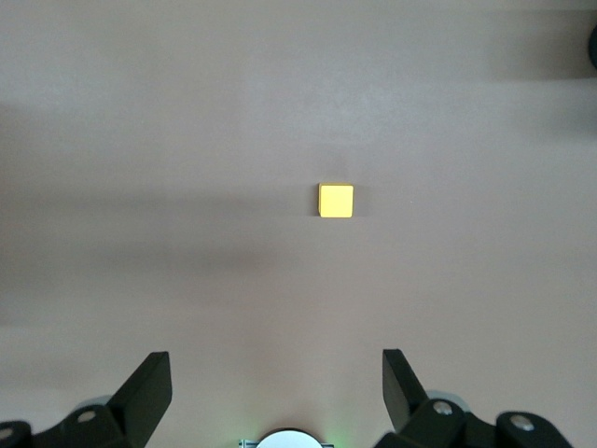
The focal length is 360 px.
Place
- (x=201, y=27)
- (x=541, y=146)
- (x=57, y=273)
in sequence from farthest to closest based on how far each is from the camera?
(x=57, y=273), (x=541, y=146), (x=201, y=27)

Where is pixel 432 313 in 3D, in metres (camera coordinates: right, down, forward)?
(0.238, 0.159, 0.652)

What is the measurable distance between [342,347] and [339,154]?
0.350 metres

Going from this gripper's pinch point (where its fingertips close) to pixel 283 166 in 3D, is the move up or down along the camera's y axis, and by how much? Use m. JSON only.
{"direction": "up", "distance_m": 0.156}

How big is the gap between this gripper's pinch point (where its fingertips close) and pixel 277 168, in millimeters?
455

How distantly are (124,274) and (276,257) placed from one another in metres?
0.270

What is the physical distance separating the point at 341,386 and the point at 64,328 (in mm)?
524

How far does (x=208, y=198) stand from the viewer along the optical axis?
0.601 meters

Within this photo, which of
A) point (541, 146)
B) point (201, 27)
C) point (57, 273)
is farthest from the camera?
point (57, 273)

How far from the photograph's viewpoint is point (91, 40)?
1.786 feet

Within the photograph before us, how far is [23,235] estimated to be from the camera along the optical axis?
613 millimetres

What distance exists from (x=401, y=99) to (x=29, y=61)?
579 mm

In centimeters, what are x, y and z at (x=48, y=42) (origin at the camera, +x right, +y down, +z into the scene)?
(-38.4, -27.9, 54.5)

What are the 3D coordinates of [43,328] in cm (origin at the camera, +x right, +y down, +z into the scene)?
(-47.0, 18.7, 65.3)

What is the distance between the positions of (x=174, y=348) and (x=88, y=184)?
1.072 ft

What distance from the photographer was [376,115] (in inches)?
22.58

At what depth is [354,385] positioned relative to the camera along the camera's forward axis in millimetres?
685

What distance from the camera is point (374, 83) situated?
56.2cm

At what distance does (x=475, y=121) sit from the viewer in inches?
22.69

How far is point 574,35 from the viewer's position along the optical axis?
1.798 ft

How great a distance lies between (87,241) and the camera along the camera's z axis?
2.023 feet

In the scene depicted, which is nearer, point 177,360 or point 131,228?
point 131,228

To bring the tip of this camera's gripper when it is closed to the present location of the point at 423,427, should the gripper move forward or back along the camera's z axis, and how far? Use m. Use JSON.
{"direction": "back", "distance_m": 0.067}

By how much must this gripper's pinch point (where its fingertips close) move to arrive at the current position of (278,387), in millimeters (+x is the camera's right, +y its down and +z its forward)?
(-32, 249, 521)

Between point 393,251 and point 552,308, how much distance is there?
31.8cm

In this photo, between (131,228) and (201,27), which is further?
(131,228)

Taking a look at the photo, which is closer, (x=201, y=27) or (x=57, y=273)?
(x=201, y=27)
